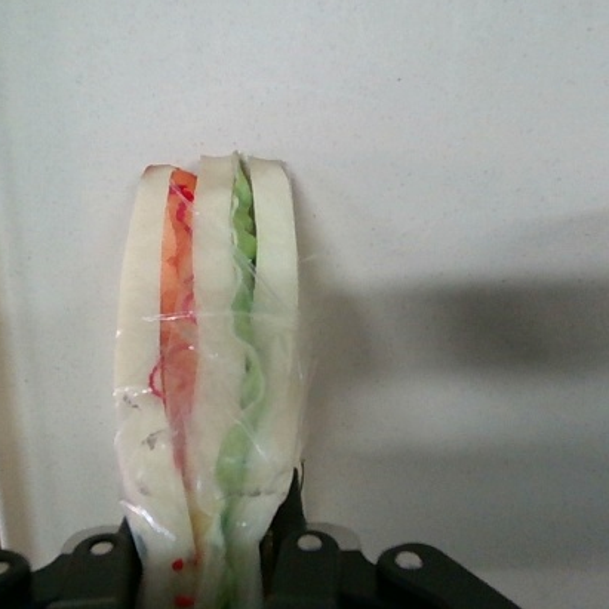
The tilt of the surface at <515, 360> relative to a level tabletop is 1 deg.
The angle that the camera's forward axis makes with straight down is 13 deg.
